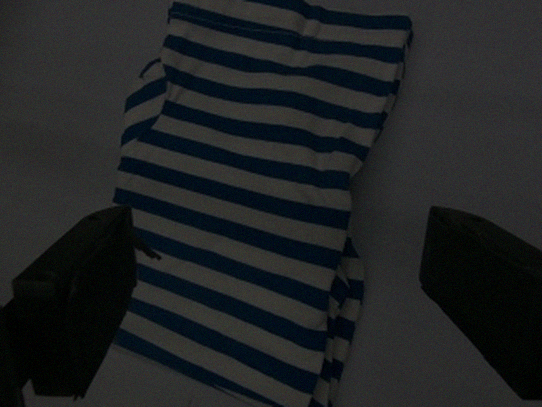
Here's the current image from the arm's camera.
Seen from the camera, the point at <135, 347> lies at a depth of 7.6 inches.
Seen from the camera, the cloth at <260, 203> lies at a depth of 7.6 inches.
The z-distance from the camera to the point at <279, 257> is 7.2 inches.
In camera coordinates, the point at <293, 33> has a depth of 7.9 inches.
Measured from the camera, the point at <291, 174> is 7.4 inches away.
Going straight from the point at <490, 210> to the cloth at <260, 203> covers 4.2 inches.
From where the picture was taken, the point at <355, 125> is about 7.4 inches away.
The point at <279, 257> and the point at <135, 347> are 3.6 inches apart.
